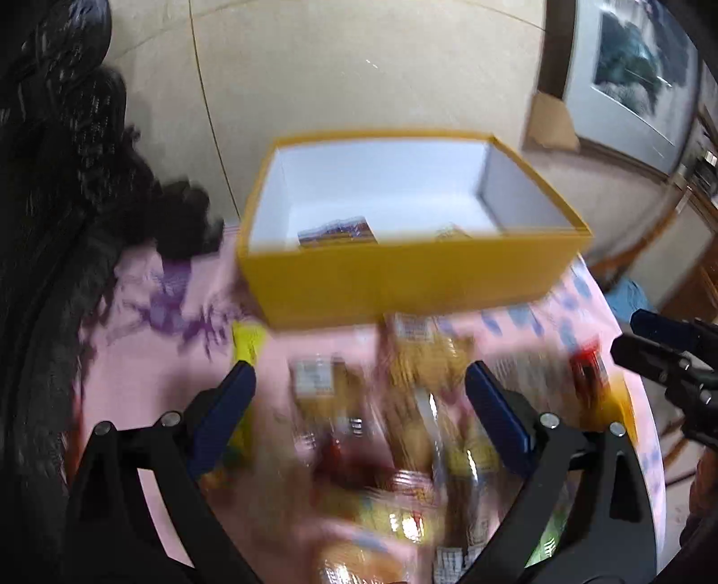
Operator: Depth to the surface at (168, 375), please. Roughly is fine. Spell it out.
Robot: two hundred thirty-eight millimetres
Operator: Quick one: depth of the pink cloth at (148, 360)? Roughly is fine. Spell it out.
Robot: two hundred forty-seven millimetres
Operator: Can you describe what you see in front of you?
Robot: I see a table covered with a pink patterned cloth, with a mostly empty yellow box standing on it and many packaged items spread out in front. The packages look blurry, and my two dark gripper fingers reach over them. Behind the table are a pale tiled surface, a framed picture and some wooden furniture, with a dark carved object on the left.
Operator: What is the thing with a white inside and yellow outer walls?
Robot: It is an open box.
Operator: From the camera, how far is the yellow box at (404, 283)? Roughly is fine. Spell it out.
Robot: two hundred twenty-two millimetres
